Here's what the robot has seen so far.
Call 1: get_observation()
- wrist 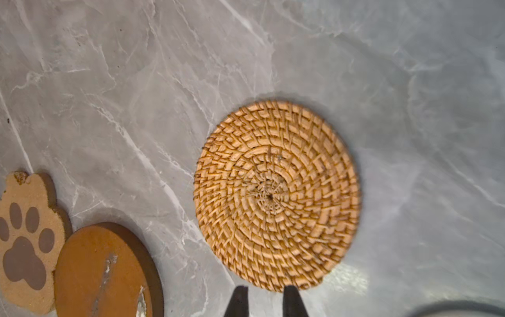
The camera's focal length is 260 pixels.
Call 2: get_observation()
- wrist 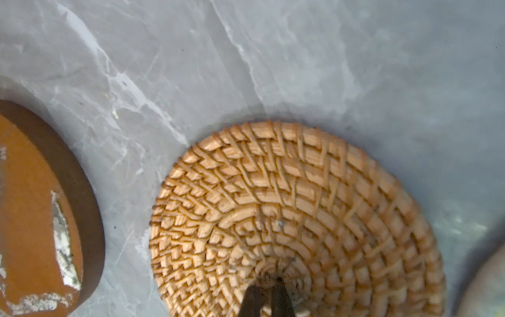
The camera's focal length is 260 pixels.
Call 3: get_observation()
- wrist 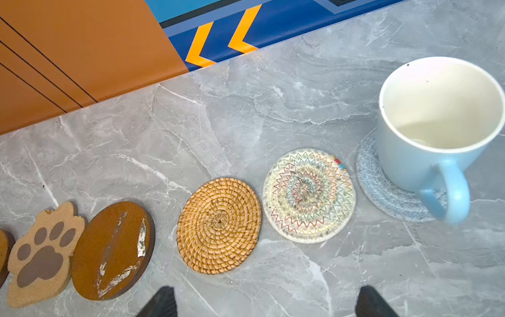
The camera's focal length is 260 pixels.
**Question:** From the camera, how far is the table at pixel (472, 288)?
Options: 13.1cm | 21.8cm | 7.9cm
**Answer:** 21.8cm

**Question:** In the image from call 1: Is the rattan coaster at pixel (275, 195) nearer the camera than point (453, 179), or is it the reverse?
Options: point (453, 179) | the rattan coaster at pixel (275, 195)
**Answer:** point (453, 179)

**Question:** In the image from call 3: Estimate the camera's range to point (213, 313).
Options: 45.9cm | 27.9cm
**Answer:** 27.9cm

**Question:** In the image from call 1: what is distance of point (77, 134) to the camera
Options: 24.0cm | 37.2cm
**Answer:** 24.0cm

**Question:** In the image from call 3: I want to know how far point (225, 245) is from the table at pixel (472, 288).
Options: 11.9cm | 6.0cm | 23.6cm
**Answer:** 23.6cm

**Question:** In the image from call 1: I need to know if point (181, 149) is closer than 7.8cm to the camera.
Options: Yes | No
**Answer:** No

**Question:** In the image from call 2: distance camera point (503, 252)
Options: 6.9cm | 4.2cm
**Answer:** 6.9cm

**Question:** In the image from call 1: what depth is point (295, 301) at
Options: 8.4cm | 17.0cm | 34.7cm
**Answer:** 8.4cm

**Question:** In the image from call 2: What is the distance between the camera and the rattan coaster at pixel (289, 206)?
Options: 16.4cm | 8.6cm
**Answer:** 8.6cm

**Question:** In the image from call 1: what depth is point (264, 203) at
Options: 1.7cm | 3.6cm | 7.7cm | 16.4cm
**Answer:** 16.4cm

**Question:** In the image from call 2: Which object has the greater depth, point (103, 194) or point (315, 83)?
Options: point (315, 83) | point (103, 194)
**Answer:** point (103, 194)

